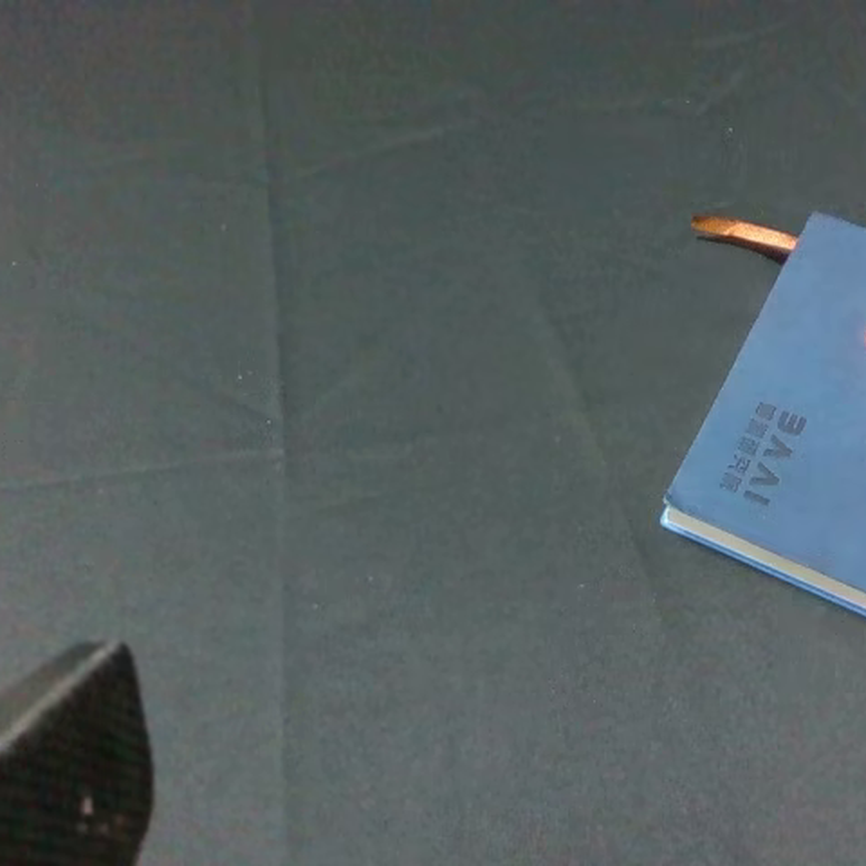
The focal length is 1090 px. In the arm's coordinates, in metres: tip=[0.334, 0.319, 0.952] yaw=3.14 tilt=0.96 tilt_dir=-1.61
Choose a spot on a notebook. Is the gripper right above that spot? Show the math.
Notebook: pixel (825, 473)
Where the gripper would land: below the image
Offset right in the image ≈ 0.103 m
Offset up in the image ≈ 0.151 m
Image right, in the arm's axes = (cos(yaw), sin(yaw)) = (cos(3.14), sin(3.14)) = (-1.000, 0.002)
Image up, in the arm's axes = (-sin(yaw), cos(yaw)) = (-0.002, -1.000)
Move = offset right * image right + offset up * image up = 0.103 * (-1.000, 0.002) + 0.151 * (-0.002, -1.000) = (-0.103, -0.151) m
Target = tip + move = (0.334, 0.319) + (-0.103, -0.151) = (0.231, 0.168) m
Length of the move = sqrt((-0.103)^2 + (-0.151)^2) = 0.183 m
Lined up (within 0.02 m)? 0.183 >= 0.02, so no
